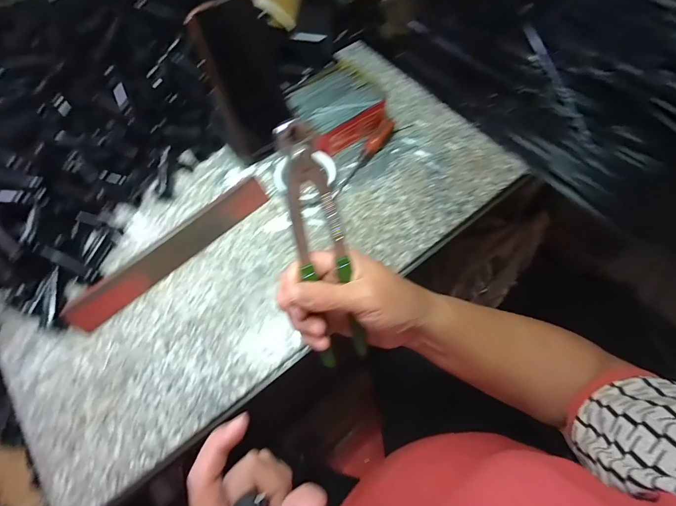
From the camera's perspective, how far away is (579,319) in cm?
122.6

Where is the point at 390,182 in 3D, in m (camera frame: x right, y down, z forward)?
(0.069, -0.095, 0.473)

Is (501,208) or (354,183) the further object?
(501,208)

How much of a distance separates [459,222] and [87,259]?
0.453 m

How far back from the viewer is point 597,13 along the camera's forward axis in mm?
492

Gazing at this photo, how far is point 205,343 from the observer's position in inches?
14.84

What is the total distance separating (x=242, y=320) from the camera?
0.389 m

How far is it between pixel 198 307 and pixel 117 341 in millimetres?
92

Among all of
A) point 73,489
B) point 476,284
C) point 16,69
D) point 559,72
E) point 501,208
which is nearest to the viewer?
point 73,489

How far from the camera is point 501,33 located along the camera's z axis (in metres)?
0.545

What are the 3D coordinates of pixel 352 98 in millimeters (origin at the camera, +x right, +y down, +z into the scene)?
(20, -218, 494)

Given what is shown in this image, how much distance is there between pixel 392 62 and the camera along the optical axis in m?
0.586

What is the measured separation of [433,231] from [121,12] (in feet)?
1.705

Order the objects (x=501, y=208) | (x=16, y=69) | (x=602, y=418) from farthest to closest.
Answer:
(x=501, y=208), (x=16, y=69), (x=602, y=418)

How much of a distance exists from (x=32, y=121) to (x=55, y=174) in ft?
0.239

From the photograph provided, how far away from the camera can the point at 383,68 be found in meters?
0.579

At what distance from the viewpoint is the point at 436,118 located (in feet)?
1.726

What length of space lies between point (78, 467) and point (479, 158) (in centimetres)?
57.7

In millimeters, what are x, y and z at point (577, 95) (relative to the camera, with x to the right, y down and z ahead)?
(329, -218, 499)

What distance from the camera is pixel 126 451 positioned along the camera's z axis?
0.334 metres

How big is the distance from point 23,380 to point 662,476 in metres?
0.540

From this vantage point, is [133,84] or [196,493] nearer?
[196,493]

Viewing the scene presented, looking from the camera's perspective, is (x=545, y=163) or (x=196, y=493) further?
(x=545, y=163)
